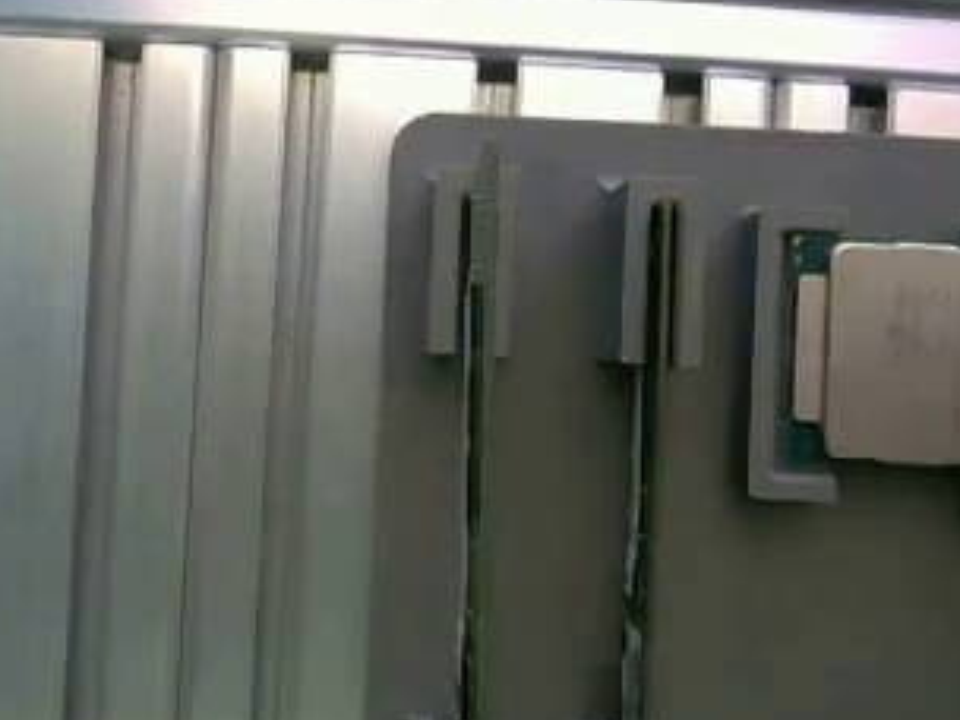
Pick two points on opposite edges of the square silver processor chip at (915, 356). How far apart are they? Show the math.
True span ≈ 4.3 cm
Edges: (908, 461), (924, 243)
Span in the image = sqrt((924 - 908)^2 + (461 - 243)^2) = 219 px
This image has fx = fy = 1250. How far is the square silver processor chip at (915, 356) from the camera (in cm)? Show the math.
Distance from the camera = focal length * true span / span in the image = 1250 * 4.3 / 219 = 24.5 cm
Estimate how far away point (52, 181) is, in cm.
26.4
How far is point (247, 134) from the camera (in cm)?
26.5
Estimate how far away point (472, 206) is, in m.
0.238
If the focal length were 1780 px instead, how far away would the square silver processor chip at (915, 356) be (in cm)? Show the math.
Distance from the camera = focal length * true span / span in the image = 1780 * 4.3 / 219 = 34.9 cm
